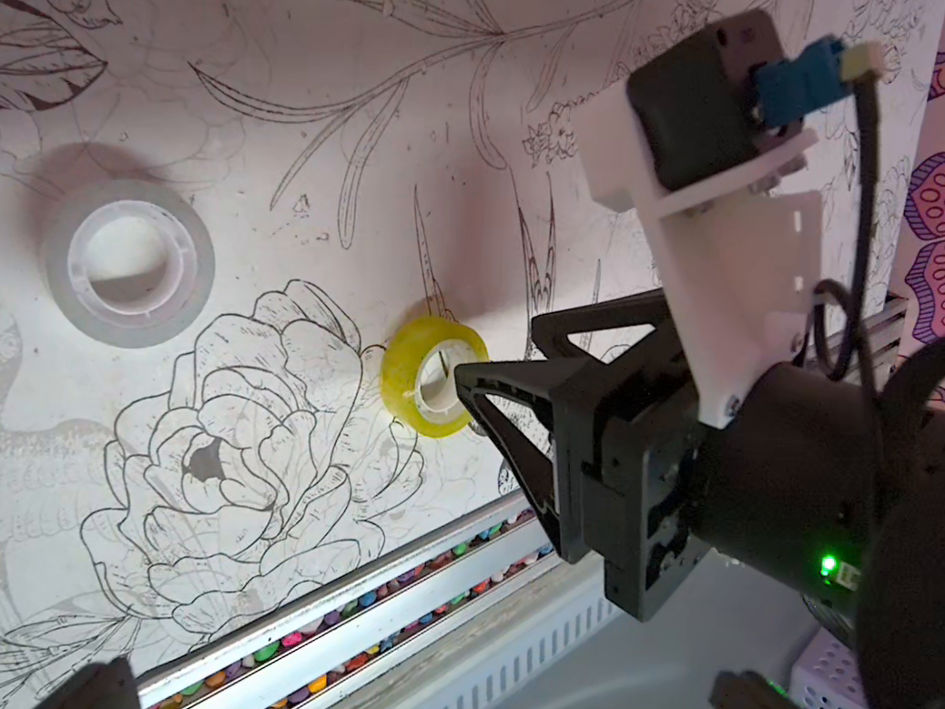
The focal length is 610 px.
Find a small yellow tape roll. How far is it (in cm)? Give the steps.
Location: (431, 345)
Opposite edges: (415, 429), (446, 319)
Size in the image = √((446 - 415)² + (429 - 319)²) = 114 px
Actual size ≈ 4.6 cm
Depth = focal length × actual size / size in the image = 610 × 4.6 / 114 = 24.6 cm
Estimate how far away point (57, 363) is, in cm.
19.1
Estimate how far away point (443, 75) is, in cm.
24.7
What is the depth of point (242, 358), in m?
0.226
